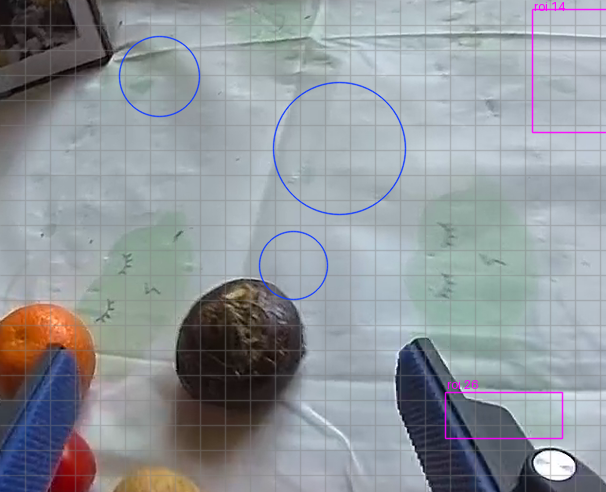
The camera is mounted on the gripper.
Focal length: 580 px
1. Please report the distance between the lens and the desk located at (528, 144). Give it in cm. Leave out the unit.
22.3
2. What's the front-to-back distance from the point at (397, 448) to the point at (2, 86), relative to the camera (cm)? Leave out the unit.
16.4
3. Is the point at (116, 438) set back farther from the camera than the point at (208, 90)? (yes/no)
No
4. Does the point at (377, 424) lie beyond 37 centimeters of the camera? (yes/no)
No
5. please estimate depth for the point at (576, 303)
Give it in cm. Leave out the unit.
17.7
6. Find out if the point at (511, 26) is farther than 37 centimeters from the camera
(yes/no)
No
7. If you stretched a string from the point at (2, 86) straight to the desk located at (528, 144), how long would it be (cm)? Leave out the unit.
30.6
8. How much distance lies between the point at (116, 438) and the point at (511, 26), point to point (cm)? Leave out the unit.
26.3
